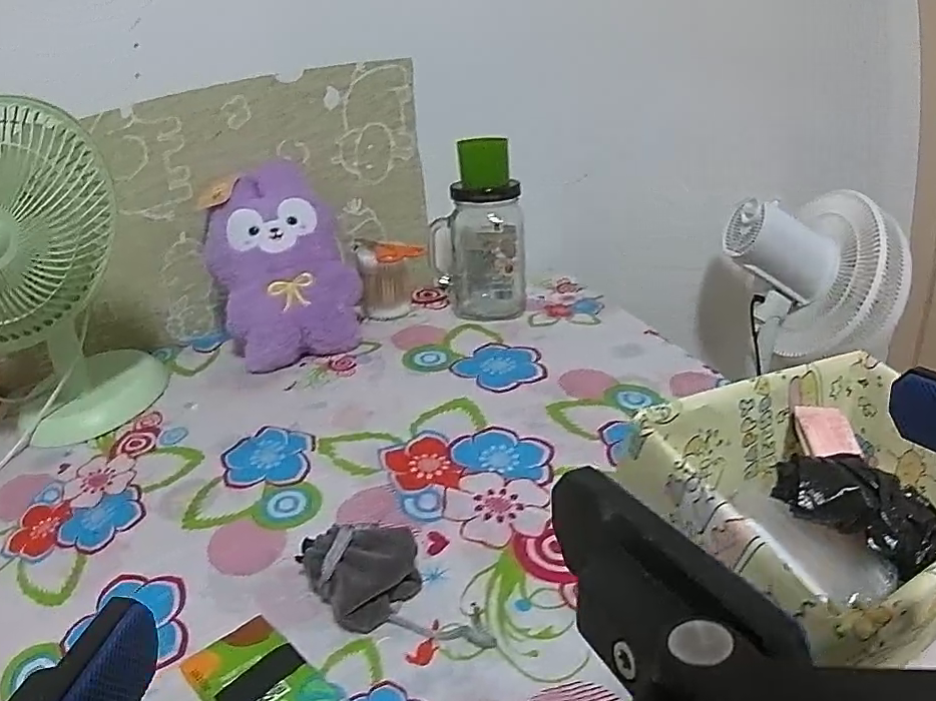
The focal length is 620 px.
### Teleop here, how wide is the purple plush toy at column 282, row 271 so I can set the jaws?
The purple plush toy at column 282, row 271 is approximately 124 millimeters in width.

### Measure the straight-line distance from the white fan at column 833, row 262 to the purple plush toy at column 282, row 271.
distance from the white fan at column 833, row 262 to the purple plush toy at column 282, row 271 is roughly 712 millimeters

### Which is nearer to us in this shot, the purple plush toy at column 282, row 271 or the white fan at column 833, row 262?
Of the purple plush toy at column 282, row 271 and the white fan at column 833, row 262, the shallower in depth is the purple plush toy.

